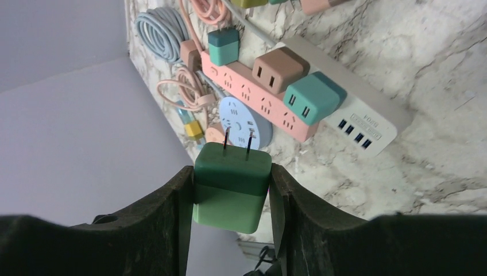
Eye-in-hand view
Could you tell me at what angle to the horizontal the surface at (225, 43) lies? 89°
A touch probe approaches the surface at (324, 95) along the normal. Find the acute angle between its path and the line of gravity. 88°
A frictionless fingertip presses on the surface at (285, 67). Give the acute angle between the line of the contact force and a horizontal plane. 0°
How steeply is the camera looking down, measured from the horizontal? 30°
